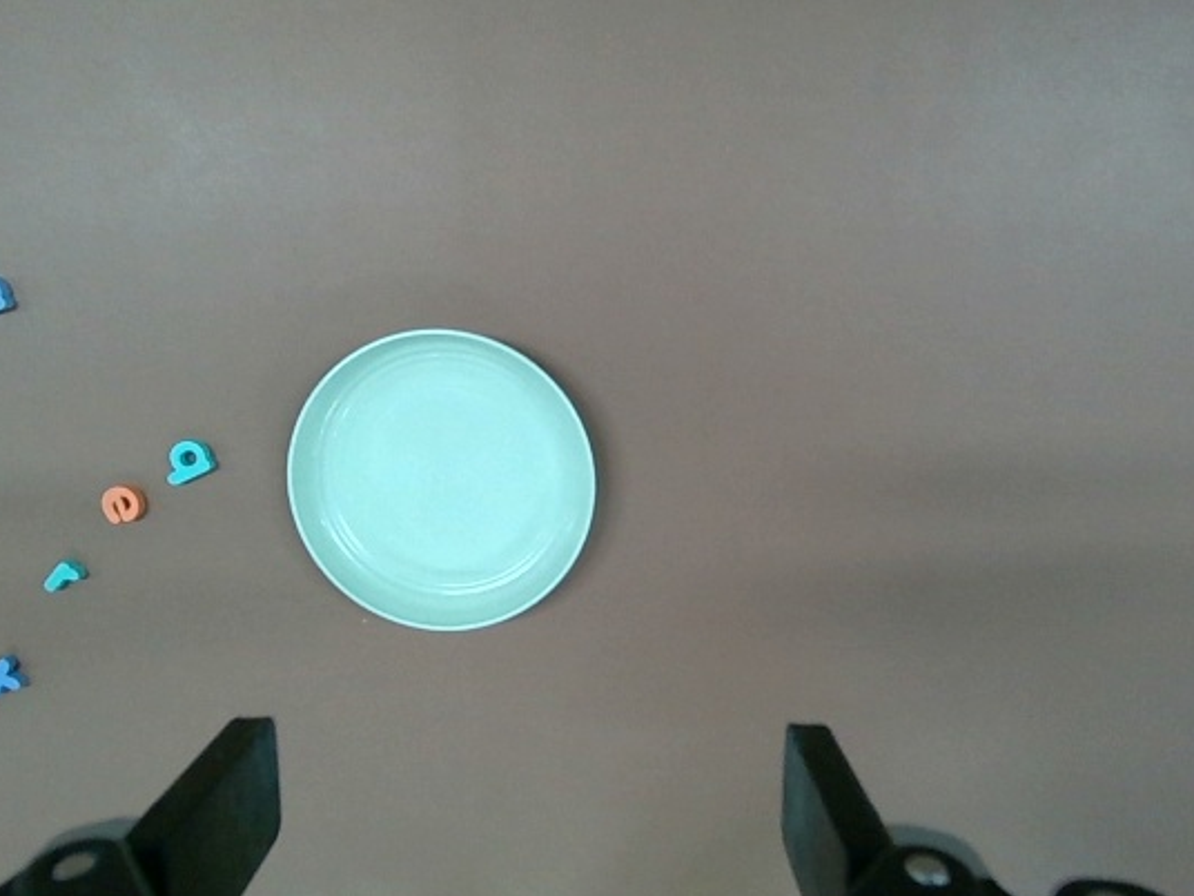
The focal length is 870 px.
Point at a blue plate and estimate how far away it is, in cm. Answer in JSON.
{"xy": [439, 453], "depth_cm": 57.2}
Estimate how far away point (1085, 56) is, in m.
0.52
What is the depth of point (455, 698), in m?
0.61
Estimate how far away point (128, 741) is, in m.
0.62
